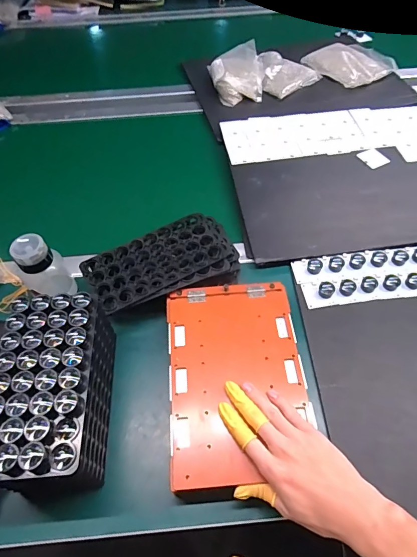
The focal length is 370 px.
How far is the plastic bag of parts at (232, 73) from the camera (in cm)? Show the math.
Edge pixels: (242, 43), (259, 102)
Real span ≈ 14.5 cm
Apparent span = √((259 − 242)² + (102 − 43)²) = 61 px
Depth = focal length × real span / apparent span = 370 × 14.5 / 61 = 88.0 cm
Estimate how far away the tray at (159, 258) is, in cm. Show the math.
Edge pixels: (91, 285), (227, 238)
Real span ≈ 22.0 cm
Apparent span = √((227 − 91)² + (285 − 238)²) = 144 px
Depth = focal length × real span / apparent span = 370 × 22.0 / 144 = 56.5 cm
